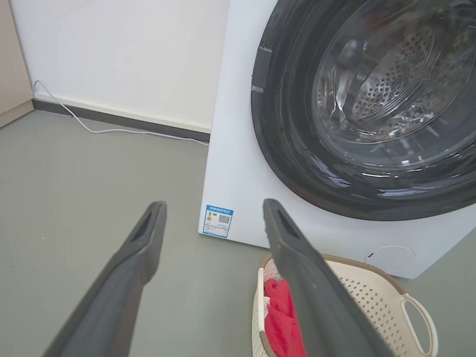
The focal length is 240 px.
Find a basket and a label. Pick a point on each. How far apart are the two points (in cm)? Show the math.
Basket: pixel (381, 298), depth ≈ 47.6 cm
Label: pixel (217, 218), depth ≈ 61.0 cm
Offset across the image ≈ 35.6 cm
Depth offset = 61.0 − 47.6 = 13.4 cm
Distance = √(offset across the image² + depth offset²) = √(35.6² + 13.4²) = 38.0 cm
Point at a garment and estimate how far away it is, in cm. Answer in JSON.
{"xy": [281, 319], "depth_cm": 41.1}
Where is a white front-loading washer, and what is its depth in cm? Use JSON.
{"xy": [374, 128], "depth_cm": 43.3}
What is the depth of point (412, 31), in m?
0.346
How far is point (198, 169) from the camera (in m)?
0.923
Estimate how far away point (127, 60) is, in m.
1.006
